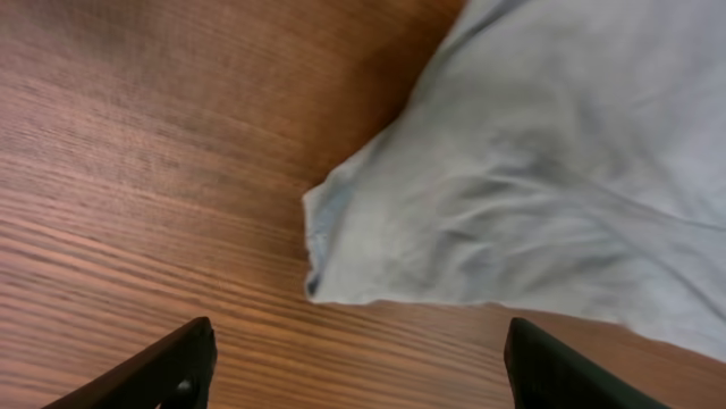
Query: Tell me the distance from the viewpoint to the point at (419, 166).
Result: 134 millimetres.
Query: Depth-wise, the point at (259, 256) or the point at (636, 268): which comes first?
Result: The point at (259, 256).
Query: Compute the depth of the point at (335, 148) in camera coordinates.
Result: 131 millimetres.
Query: Please tell me the depth of the point at (555, 301) as seen from the camera.
Result: 179 millimetres.
